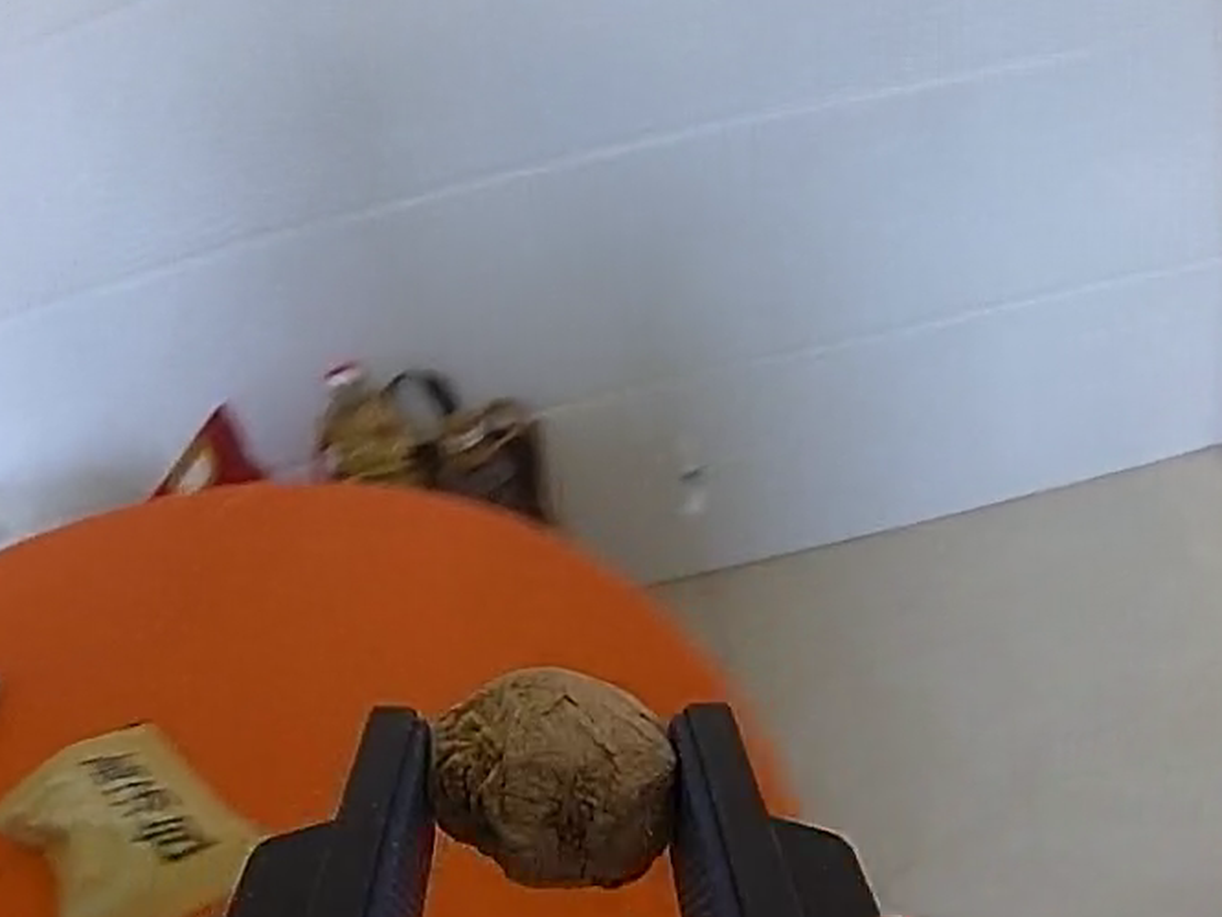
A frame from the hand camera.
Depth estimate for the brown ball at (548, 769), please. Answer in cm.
10.6 centimetres
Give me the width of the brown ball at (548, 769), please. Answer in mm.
24 millimetres
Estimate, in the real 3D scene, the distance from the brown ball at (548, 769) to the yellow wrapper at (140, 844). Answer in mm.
299 millimetres
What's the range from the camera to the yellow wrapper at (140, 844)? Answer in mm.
352 millimetres
